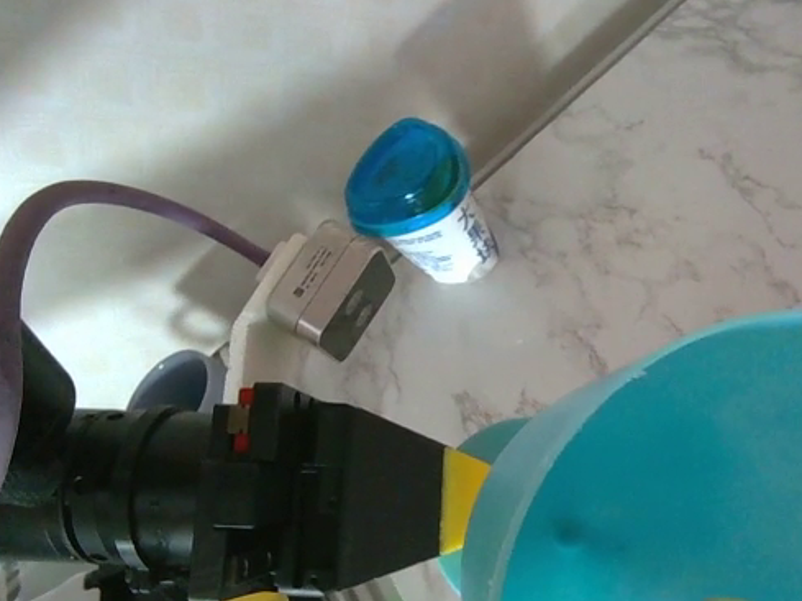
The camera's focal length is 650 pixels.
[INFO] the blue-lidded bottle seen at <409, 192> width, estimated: 11.7 centimeters
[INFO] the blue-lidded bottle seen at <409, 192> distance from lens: 46.1 centimeters
